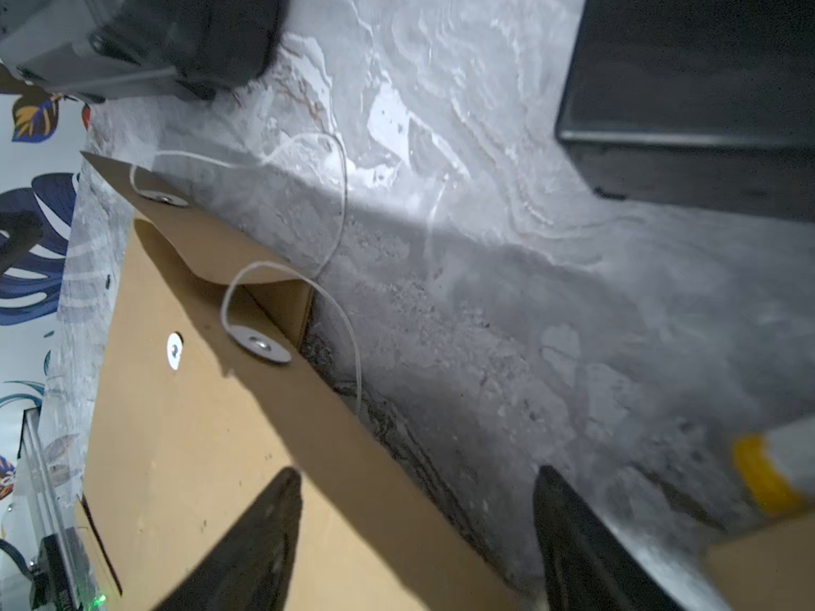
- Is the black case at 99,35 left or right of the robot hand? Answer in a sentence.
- The black case at 99,35 is positioned to the gripper's left.
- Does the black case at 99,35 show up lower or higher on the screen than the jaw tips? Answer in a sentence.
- In the photo, the black case at 99,35 appears higher than the jaw tips.
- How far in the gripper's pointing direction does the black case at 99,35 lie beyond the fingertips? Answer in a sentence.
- Along the gripper's pointing direction, the black case at 99,35 lies ahead of the fingertips by 0.145 m.
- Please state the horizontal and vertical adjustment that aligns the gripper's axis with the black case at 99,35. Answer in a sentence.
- The alignment correction needed for the black case at 99,35 in the end effector's frame is 0.160 m left and 0.112 m up.
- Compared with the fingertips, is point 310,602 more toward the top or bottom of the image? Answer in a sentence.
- Point 310,602 is nearer the bottom of the image than the fingertips.
